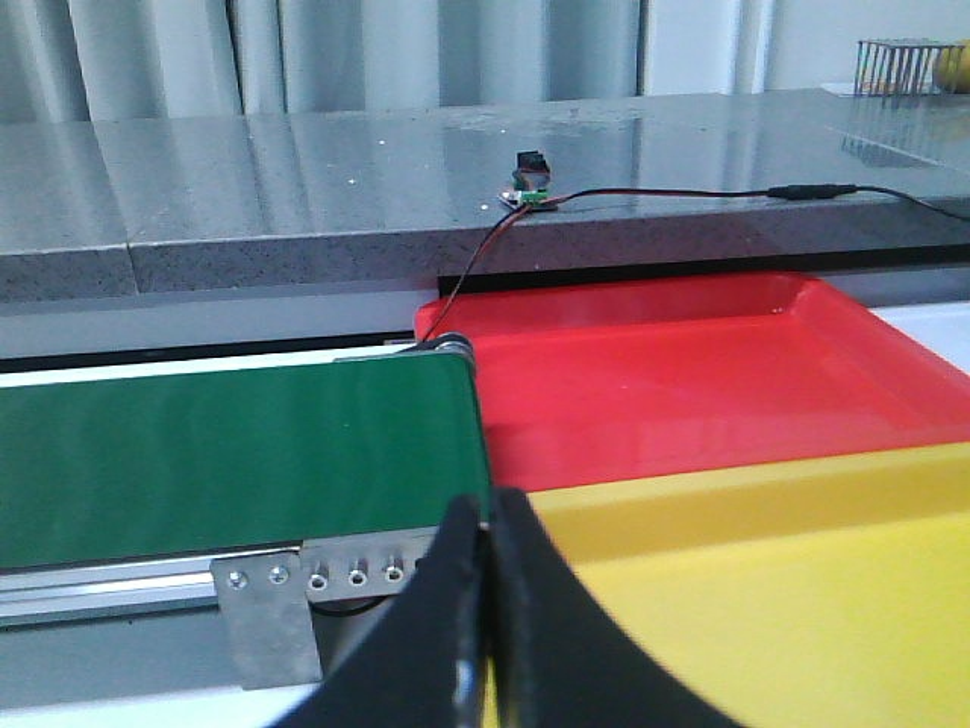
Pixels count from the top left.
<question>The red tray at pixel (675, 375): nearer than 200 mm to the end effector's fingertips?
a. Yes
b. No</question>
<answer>b</answer>
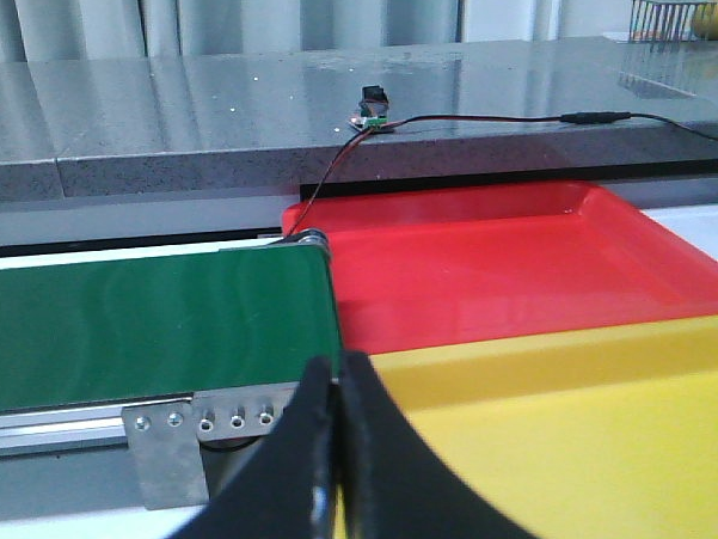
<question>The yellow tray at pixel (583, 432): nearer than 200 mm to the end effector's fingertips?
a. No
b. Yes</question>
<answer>a</answer>
